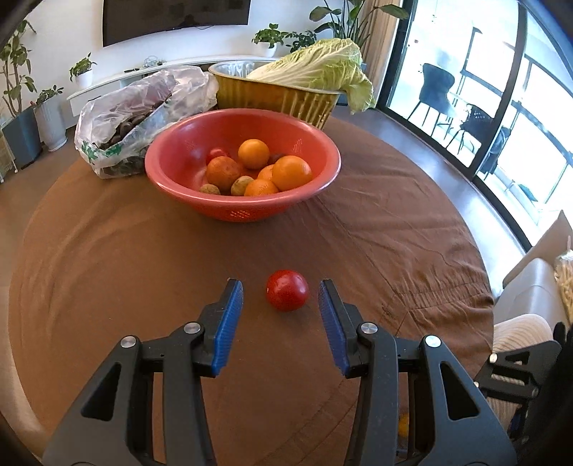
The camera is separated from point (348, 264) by 0.19 m.
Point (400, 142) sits 1.77 m from the camera.
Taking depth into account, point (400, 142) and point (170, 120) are 2.12 m apart.
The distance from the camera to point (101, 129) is 0.23 m.
